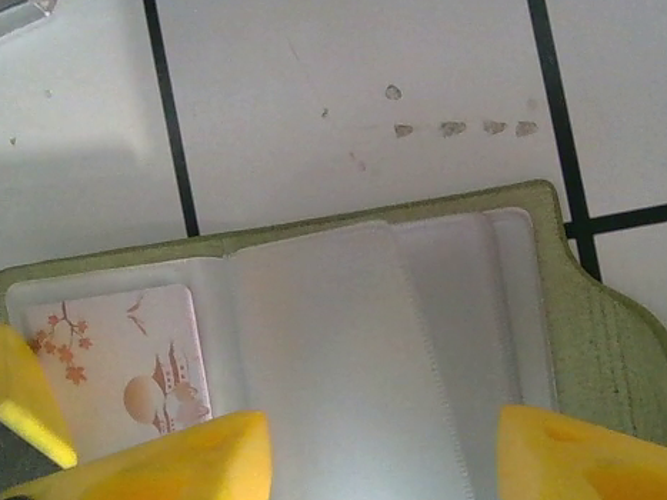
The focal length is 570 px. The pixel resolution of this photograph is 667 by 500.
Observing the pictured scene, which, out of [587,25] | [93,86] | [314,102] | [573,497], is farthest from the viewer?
[93,86]

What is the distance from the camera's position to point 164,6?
0.156 m

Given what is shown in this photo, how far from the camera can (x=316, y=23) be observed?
0.143 metres

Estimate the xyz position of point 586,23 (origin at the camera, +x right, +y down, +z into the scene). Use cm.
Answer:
(5.7, -5.1, 12.2)

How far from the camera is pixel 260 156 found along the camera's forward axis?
150 millimetres

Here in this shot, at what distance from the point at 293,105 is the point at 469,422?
0.090 metres

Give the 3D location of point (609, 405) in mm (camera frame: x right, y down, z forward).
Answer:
(63, 35, 125)

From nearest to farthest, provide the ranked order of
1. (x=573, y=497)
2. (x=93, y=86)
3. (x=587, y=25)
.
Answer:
(x=573, y=497)
(x=587, y=25)
(x=93, y=86)

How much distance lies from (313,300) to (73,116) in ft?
0.300

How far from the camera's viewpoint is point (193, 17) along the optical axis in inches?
6.05

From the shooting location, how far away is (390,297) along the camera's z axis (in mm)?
138

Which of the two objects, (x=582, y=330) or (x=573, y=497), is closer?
(x=573, y=497)

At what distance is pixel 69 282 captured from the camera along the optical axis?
166mm

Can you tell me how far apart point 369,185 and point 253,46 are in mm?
49

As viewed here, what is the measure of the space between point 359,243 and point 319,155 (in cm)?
2.5

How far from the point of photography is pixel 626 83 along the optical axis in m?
0.121

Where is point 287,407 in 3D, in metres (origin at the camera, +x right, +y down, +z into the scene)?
(-0.012, 0.041, 0.149)

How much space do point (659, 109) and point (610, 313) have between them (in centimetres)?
4.7

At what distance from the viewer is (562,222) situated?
12.7 cm

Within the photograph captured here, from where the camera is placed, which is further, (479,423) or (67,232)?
(67,232)

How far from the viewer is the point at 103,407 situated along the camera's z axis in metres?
0.159

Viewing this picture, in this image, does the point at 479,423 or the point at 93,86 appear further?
the point at 93,86

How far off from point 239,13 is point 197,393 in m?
0.101
